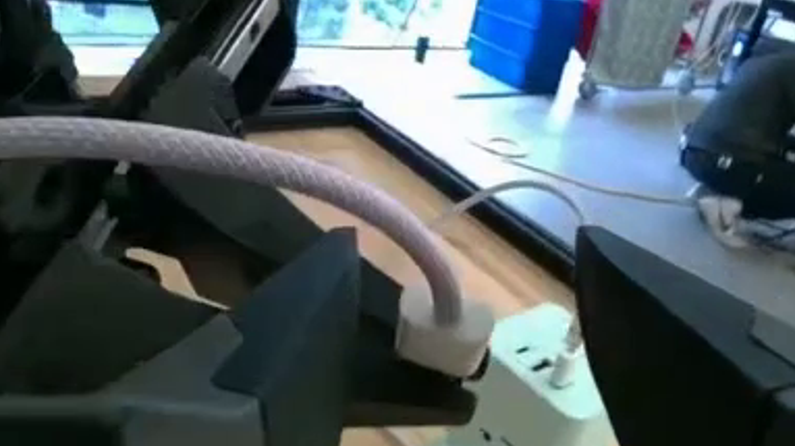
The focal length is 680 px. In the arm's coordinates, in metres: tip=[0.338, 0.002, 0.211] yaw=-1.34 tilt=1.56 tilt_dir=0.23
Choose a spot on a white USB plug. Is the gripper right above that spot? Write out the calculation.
White USB plug: pixel (443, 332)
Where the gripper would land: (454, 333)
Gap right in the image ~ -0.003 m
Gap up in the image ~ -0.004 m
Image right, in the arm's axes = (cos(yaw), sin(yaw)) = (cos(-1.34), sin(-1.34)) = (0.229, -0.973)
Image up, in the arm's axes = (-sin(yaw), cos(yaw)) = (0.973, 0.229)
Move = gap right * image right + gap up * image up = -0.003 * (0.229, -0.973) + (-0.004) * (0.973, 0.229) = (-0.005, 0.002) m
New position = tip + move = (0.338, 0.002) + (-0.005, 0.002) = (0.333, 0.004) m
Length of the move = sqrt((-0.005)**2 + 0.002**2) = 0.005 m
Lined up (within 0.02 m)? 0.005 < 0.02, so yes
